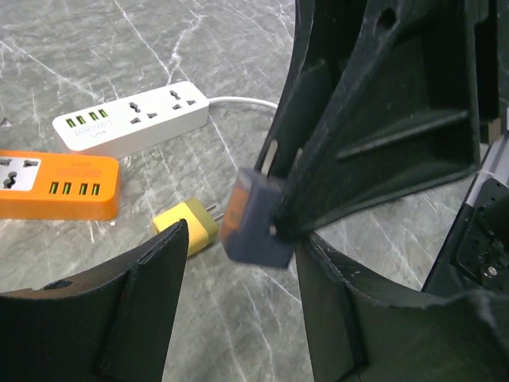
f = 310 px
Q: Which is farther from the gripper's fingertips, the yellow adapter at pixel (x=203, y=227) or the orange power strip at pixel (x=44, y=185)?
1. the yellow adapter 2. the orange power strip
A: 2. the orange power strip
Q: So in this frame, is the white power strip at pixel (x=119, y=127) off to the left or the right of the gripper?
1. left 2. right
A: 1. left
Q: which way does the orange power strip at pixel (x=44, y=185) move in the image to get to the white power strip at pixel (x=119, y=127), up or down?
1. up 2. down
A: 1. up
